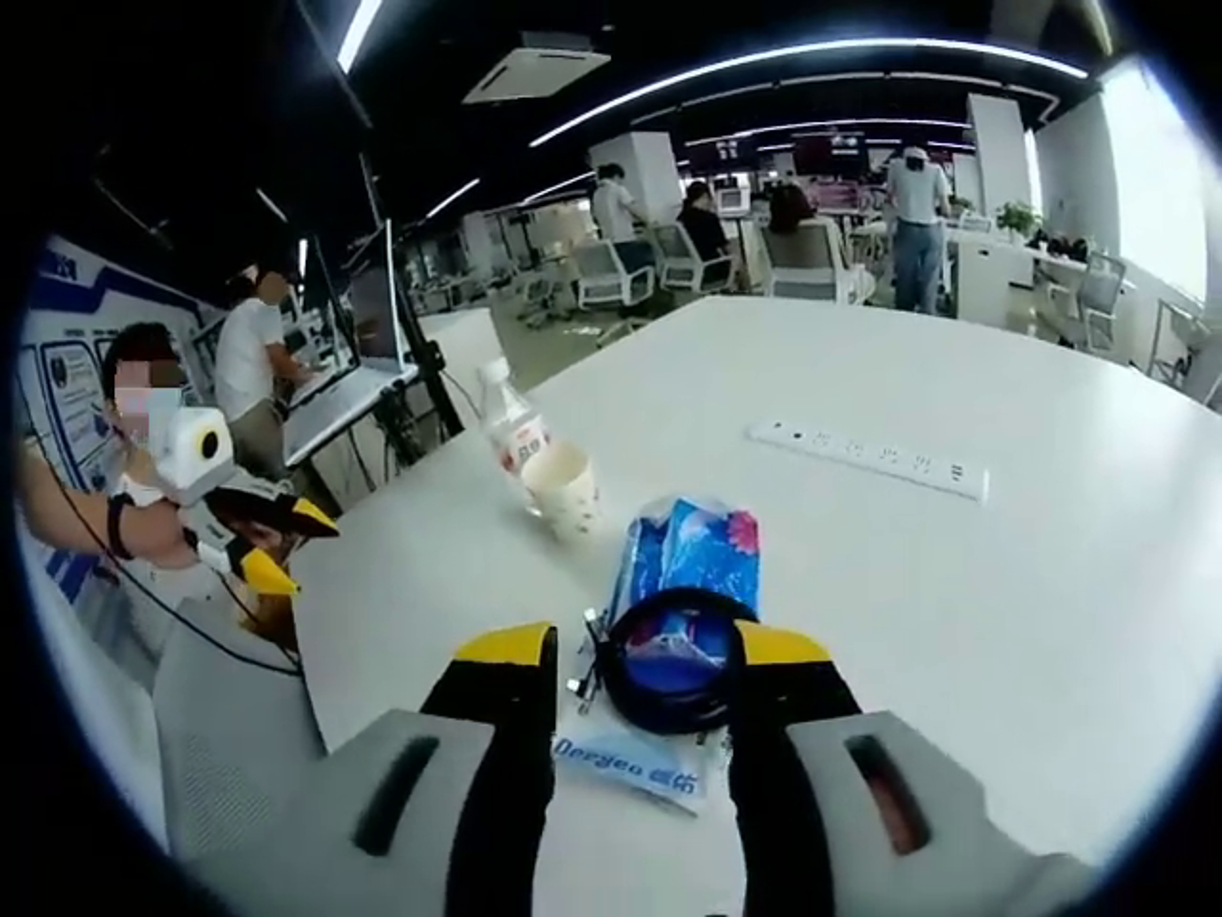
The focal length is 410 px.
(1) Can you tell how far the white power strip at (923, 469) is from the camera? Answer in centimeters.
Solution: 34.1
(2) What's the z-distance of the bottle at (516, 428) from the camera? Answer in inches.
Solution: 14.5
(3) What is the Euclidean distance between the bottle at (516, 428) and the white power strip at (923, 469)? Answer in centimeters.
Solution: 41.5
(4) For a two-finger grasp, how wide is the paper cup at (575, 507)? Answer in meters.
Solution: 0.057
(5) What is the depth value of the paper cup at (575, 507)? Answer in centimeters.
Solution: 34.7
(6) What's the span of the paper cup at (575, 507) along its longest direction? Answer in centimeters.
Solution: 9.4
